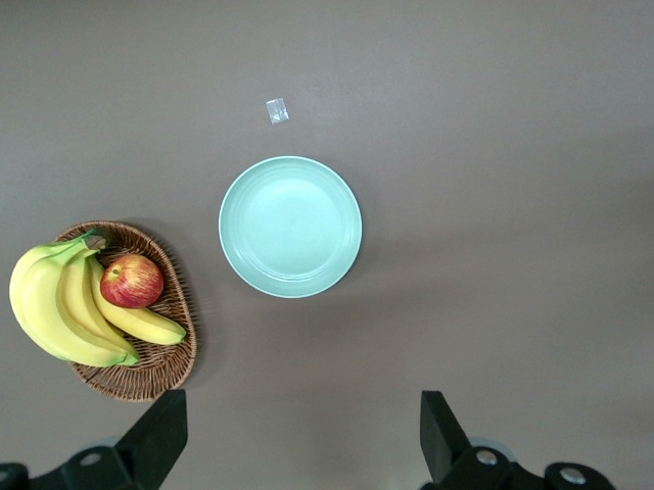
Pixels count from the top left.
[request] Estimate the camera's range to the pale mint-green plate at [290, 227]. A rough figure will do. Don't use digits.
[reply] fifty-six centimetres
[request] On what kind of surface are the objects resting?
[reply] A plain grey surface
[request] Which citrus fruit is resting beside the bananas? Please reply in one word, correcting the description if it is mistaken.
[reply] Apple
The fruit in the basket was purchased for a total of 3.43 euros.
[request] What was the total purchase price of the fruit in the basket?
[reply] The fruit was purchased for a total of 3.43 euros.
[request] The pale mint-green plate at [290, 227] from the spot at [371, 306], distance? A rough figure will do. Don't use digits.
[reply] seventeen centimetres
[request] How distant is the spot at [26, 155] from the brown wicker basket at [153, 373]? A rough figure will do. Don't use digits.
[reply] thirty-seven centimetres
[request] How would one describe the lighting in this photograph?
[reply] Soft, with faint shadows
